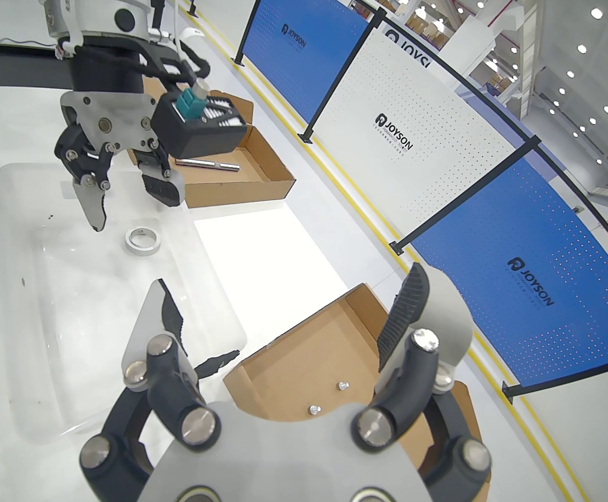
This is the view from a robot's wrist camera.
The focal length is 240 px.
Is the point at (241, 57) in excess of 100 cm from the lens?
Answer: yes
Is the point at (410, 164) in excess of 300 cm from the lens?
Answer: no
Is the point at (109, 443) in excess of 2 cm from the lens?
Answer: yes
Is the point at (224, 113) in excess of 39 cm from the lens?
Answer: no
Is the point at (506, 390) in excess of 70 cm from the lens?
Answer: yes
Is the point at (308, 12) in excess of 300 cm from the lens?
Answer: no
